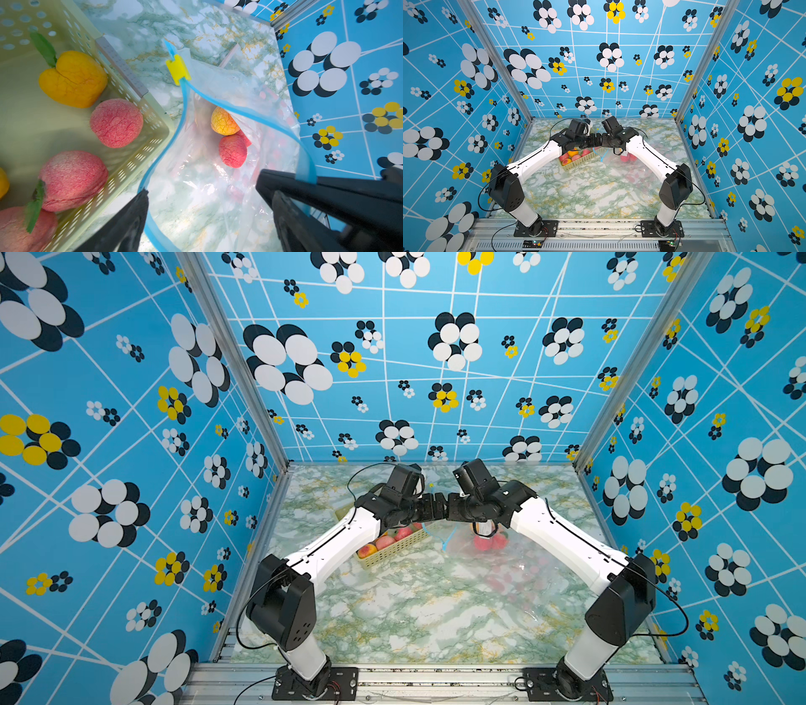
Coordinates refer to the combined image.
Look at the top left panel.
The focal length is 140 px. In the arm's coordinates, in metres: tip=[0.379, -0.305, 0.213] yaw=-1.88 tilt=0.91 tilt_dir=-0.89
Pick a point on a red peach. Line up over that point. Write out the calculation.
Red peach: pixel (232, 151)
Where the gripper would land: (144, 172)
Offset right in the picture ≈ 0.146 m
Offset up in the picture ≈ 0.035 m
Picture right, in the arm's axes = (cos(yaw), sin(yaw)) = (cos(-1.88), sin(-1.88)) = (-0.304, -0.953)
Picture up, in the arm's axes = (-sin(yaw), cos(yaw)) = (0.953, -0.304)
Move = offset right × picture right + offset up × picture up = 0.146 × (-0.304, -0.953) + 0.035 × (0.953, -0.304) = (-0.011, -0.150) m
New position = tip + move = (0.379, -0.305) + (-0.011, -0.150) = (0.368, -0.455) m
Length of the move = √((-0.011)² + (-0.150)²) = 0.150 m
Lined up before moving (within 0.02 m)? 0.150 ≥ 0.02, so no
